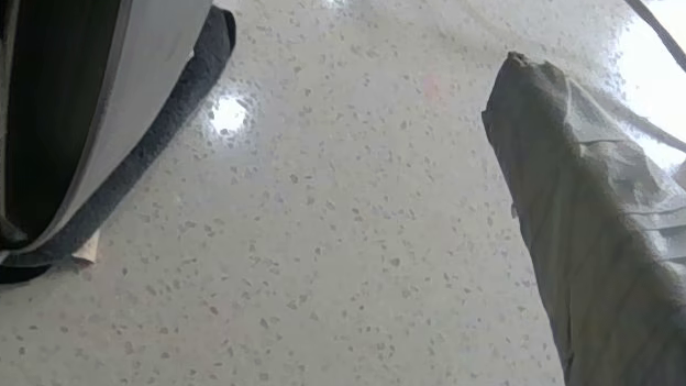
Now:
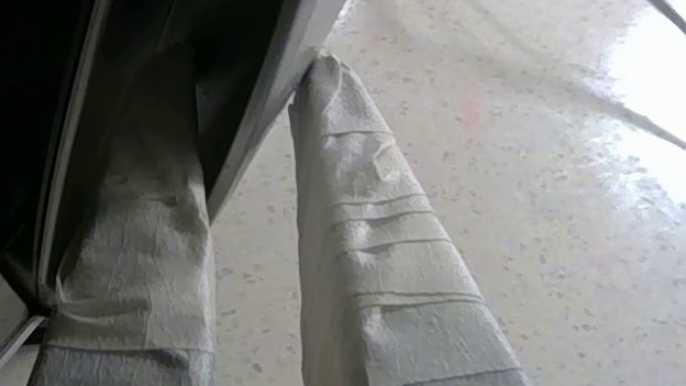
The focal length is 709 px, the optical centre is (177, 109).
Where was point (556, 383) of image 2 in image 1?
[494, 332]
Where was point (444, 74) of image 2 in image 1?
[407, 49]
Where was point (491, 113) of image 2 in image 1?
[451, 86]
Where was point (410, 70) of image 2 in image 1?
[375, 45]
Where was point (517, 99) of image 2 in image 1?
[476, 74]
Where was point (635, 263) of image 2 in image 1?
hidden
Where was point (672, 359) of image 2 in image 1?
hidden
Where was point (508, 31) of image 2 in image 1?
[473, 10]
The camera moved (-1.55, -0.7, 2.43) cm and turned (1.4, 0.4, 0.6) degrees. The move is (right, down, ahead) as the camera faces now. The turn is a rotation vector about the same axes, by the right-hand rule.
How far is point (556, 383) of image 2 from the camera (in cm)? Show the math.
Same point in image 1: (494, 332)
Lens distortion: too large to triangulate
Depth by eye ~ 28.2 cm
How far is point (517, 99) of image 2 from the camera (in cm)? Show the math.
Same point in image 1: (476, 74)
Lens distortion: small
Without the rotation = (476, 74) rotated by (-1.4, -0.4, -0.6) degrees = (470, 88)
Shift in x = 470 - 517 = -47 px
Pixels from centre = 470 - 177 = 293 px
Depth = (focal length * move right - pixels from centre * move ahead) / shift = (709 * (-1.55) - 293 * 2.43) / (-47) = (-1098.95 - 711.99) / (-47) = -1810.94 / (-47) = 38.5 cm
